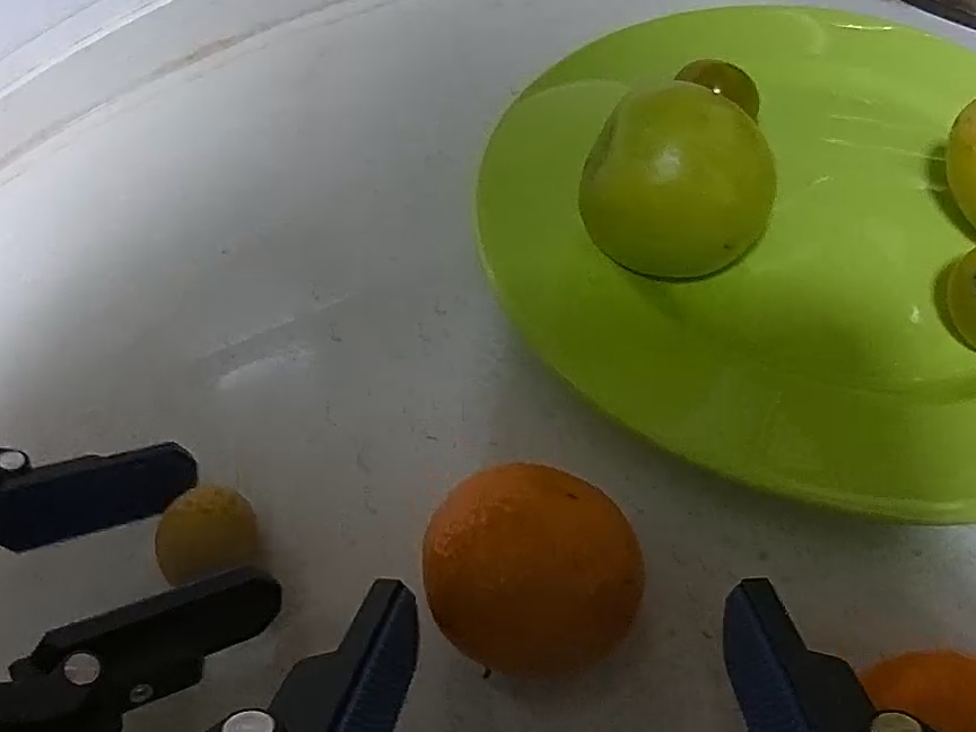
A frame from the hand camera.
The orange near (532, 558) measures 0.038 meters across.
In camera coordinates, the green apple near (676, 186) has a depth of 0.150 meters.
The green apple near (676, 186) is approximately 0.045 meters in width.
